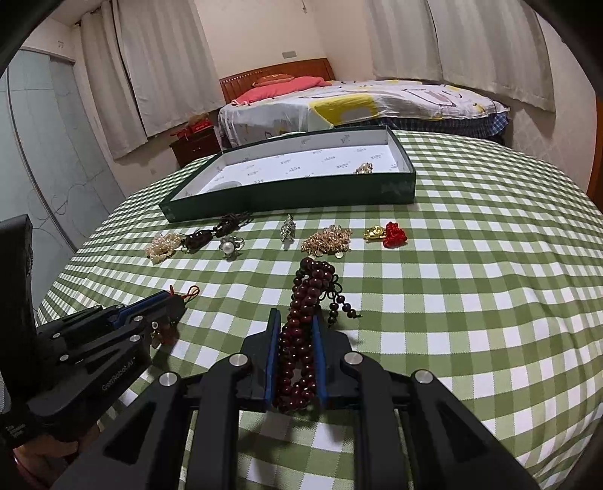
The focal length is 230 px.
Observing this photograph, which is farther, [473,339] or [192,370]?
[192,370]

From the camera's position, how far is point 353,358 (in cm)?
7.2

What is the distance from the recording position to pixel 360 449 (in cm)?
4.0

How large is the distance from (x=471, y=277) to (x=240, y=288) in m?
0.179

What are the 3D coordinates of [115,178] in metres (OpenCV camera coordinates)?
(-2.012, -0.903, 1.908)

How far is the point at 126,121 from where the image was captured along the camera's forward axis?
5.248 ft

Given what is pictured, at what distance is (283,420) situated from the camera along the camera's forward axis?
0.100 meters

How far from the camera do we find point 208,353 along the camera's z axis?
141 millimetres

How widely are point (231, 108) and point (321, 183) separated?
2.100 meters

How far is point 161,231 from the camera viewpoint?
0.997ft

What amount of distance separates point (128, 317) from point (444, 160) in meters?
0.423

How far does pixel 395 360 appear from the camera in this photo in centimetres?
11.1

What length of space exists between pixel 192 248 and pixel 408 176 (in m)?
0.233

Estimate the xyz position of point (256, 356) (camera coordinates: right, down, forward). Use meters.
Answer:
(-0.014, 0.036, 0.079)

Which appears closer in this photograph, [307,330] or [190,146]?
[307,330]

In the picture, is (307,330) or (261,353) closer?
(261,353)

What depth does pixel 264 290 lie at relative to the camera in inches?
6.83
